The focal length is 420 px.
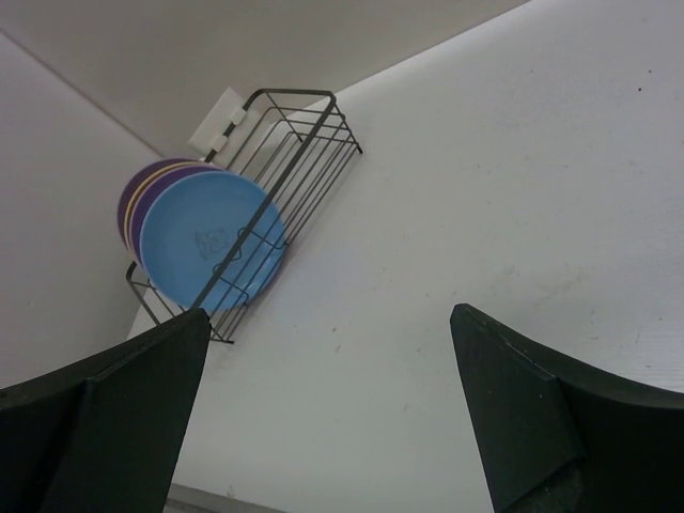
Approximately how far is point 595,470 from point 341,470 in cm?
41.7

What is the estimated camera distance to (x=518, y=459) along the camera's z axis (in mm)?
93

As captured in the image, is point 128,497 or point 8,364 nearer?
point 128,497

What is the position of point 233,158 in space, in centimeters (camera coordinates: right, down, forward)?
(-20.6, -18.8, 78.5)

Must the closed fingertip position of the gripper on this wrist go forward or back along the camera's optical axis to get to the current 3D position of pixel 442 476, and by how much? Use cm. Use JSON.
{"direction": "forward", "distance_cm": 22.5}

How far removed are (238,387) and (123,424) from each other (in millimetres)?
517

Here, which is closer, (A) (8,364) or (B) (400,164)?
(B) (400,164)

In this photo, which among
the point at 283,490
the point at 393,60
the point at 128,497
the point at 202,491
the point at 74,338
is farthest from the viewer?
the point at 74,338

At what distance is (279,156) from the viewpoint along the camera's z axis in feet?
2.625

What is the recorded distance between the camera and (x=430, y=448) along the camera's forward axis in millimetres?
392

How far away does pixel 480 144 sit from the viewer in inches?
20.81

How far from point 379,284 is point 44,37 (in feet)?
2.737

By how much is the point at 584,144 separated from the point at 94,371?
0.492 metres

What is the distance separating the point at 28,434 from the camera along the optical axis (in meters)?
0.065

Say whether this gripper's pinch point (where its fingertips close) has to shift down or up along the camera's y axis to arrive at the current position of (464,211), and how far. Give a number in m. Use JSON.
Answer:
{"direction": "up", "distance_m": 0.077}

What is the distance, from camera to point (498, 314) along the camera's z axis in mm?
414

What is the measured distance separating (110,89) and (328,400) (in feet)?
2.729

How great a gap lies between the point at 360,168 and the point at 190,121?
1.654 feet

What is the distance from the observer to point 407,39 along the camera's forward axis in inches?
26.83

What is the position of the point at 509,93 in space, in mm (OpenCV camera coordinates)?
(213, -214, 540)

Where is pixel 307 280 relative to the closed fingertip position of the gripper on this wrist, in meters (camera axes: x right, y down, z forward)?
(-0.047, 0.010, 0.452)

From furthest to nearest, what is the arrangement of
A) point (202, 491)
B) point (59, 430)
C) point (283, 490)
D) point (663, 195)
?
1. point (202, 491)
2. point (283, 490)
3. point (663, 195)
4. point (59, 430)

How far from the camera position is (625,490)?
0.201 ft

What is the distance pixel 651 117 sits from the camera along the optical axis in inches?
16.37

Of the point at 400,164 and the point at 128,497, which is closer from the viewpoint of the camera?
the point at 128,497

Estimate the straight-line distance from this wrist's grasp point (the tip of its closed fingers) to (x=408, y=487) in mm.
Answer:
312

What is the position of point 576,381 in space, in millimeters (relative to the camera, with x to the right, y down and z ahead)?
(44, 23, 79)
